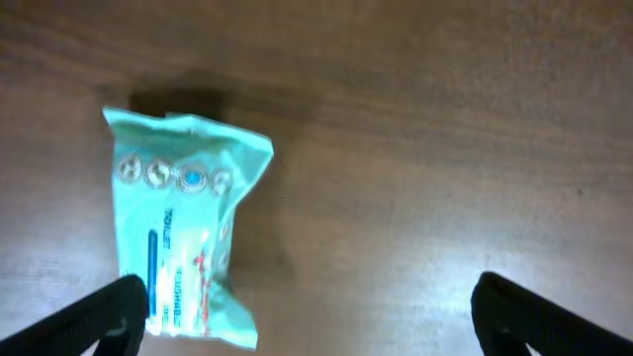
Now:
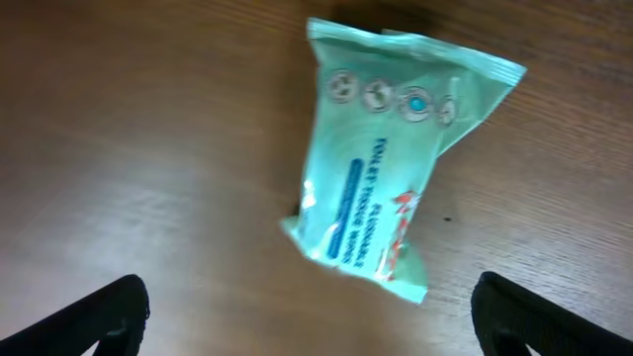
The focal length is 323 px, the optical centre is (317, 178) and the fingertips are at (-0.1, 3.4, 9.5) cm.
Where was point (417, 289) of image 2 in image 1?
[249, 334]
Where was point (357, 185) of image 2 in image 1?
[157, 254]
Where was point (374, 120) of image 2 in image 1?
[159, 195]
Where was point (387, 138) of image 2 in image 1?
[172, 211]
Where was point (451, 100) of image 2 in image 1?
[221, 171]
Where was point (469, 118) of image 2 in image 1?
[240, 183]
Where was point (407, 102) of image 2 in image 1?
[184, 177]
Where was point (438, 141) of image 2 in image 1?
[216, 208]
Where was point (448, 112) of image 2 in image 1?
[220, 181]
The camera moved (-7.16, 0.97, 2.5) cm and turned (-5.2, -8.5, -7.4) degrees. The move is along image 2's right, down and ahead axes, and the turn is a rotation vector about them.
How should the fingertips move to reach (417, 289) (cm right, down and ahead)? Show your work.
In image 1: (249, 334)
Lens distortion: small
Corrected for the turn = (249, 334) rotated by (5.2, 8.5, 7.4) degrees = (283, 290)
Disparity in x = 283 - 417 = -134 px
Pixels from centre = 283 - 317 = -34 px
Depth = (focal length × move right - pixels from centre × move ahead) / disparity = (323 × (-7.16) - (-34) × 2.5) / (-134) = (-2312.68 - (-85)) / (-134) = -2227.68 / (-134) = 16.6 cm
Right of the camera = (x - centre x) × depth / focal length = (417 - 317) × 16.6 / 323 = 5.1 cm
Down from the camera = (y - centre y) × depth / focal length = (289 - 178) × 16.6 / 323 = 5.7 cm
Offset = (right, down, depth) - fingertips = (5.1, 5.7, 16.6) - (-0.1, 3.4, 9.5) = (5.2, 2.3, 7.1) cm
If I closed now, would that point be between the fingertips? no
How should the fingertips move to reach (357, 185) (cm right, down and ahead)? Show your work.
In image 1: (157, 254)
Lens distortion: small
Corrected for the turn = (157, 254) rotated by (5.2, 8.5, 7.4) degrees = (209, 203)
Disparity in x = 209 - 357 = -148 px
Pixels from centre = 209 - 317 = -108 px
Depth = (focal length × move right - pixels from centre × move ahead) / disparity = (323 × (-7.16) - (-108) × 2.5) / (-148) = (-2312.68 - (-270)) / (-148) = -2042.68 / (-148) = 13.8 cm
Right of the camera = (x - centre x) × depth / focal length = (357 - 317) × 13.8 / 323 = 1.7 cm
Down from the camera = (y - centre y) × depth / focal length = (185 - 178) × 13.8 / 323 = 0.3 cm
Offset = (right, down, depth) - fingertips = (1.7, 0.3, 13.8) - (-0.1, 3.4, 9.5) = (1.8, -3.1, 4.3) cm
If I closed now, would that point be between the fingertips? no
